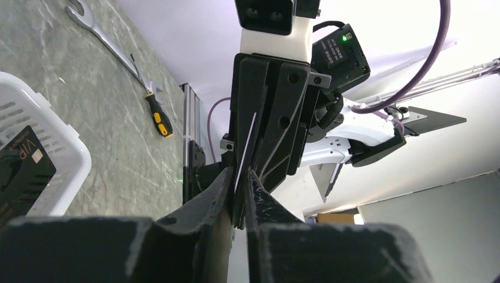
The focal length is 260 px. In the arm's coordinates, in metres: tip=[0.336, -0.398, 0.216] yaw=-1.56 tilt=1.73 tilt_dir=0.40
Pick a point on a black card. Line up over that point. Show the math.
Black card: pixel (26, 165)
Spot straight below the gripper: left of the image
Error right in the image: about -0.040 m (as if seen from straight overhead; perspective puts the point's pixel right of the landing spot)
Error up in the image: about 0.052 m
Image right, in the arm's axes = (cos(yaw), sin(yaw)) = (cos(-1.56), sin(-1.56)) = (0.011, -1.000)
Image up, in the arm's axes = (-sin(yaw), cos(yaw)) = (1.000, 0.011)
Move = error right * image right + error up * image up = -0.040 * (0.011, -1.000) + 0.052 * (1.000, 0.011) = (0.052, 0.041) m
Goal = tip + move = (0.336, -0.398) + (0.052, 0.041) = (0.388, -0.357) m
Length of the move = sqrt(0.052^2 + 0.041^2) = 0.066 m
Lined up already (within 0.02 m)? 0.066 >= 0.02, so no
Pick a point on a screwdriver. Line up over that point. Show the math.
Screwdriver: pixel (160, 119)
Spot straight below the gripper: left of the image
Error right in the image: about 0.024 m
Error up in the image: about 0.310 m
Image right, in the arm's axes = (cos(yaw), sin(yaw)) = (cos(-1.56), sin(-1.56)) = (0.011, -1.000)
Image up, in the arm's axes = (-sin(yaw), cos(yaw)) = (1.000, 0.011)
Move = error right * image right + error up * image up = 0.024 * (0.011, -1.000) + 0.310 * (1.000, 0.011) = (0.310, -0.021) m
Goal = tip + move = (0.336, -0.398) + (0.310, -0.021) = (0.646, -0.419) m
Length of the move = sqrt(0.310^2 + (-0.021)^2) = 0.311 m
Lined up already (within 0.02 m)? 0.311 >= 0.02, so no
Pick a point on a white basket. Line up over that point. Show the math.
White basket: pixel (25, 107)
Spot straight below the gripper: left of the image
Error right in the image: about -0.081 m (as if seen from straight overhead; perspective puts the point's pixel right of the landing spot)
Error up in the image: about 0.076 m
Image right, in the arm's axes = (cos(yaw), sin(yaw)) = (cos(-1.56), sin(-1.56)) = (0.011, -1.000)
Image up, in the arm's axes = (-sin(yaw), cos(yaw)) = (1.000, 0.011)
Move = error right * image right + error up * image up = -0.081 * (0.011, -1.000) + 0.076 * (1.000, 0.011) = (0.075, 0.082) m
Goal = tip + move = (0.336, -0.398) + (0.075, 0.082) = (0.411, -0.316) m
Length of the move = sqrt(0.075^2 + 0.082^2) = 0.111 m
Lined up already (within 0.02 m)? 0.111 >= 0.02, so no
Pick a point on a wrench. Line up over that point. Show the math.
Wrench: pixel (80, 15)
Spot straight below the gripper: left of the image
Error right in the image: about -0.165 m (as if seen from straight overhead; perspective puts the point's pixel right of the landing spot)
Error up in the image: about 0.278 m
Image right, in the arm's axes = (cos(yaw), sin(yaw)) = (cos(-1.56), sin(-1.56)) = (0.011, -1.000)
Image up, in the arm's axes = (-sin(yaw), cos(yaw)) = (1.000, 0.011)
Move = error right * image right + error up * image up = -0.165 * (0.011, -1.000) + 0.278 * (1.000, 0.011) = (0.276, 0.168) m
Goal = tip + move = (0.336, -0.398) + (0.276, 0.168) = (0.612, -0.230) m
Length of the move = sqrt(0.276^2 + 0.168^2) = 0.323 m
Lined up already (within 0.02 m)? 0.323 >= 0.02, so no
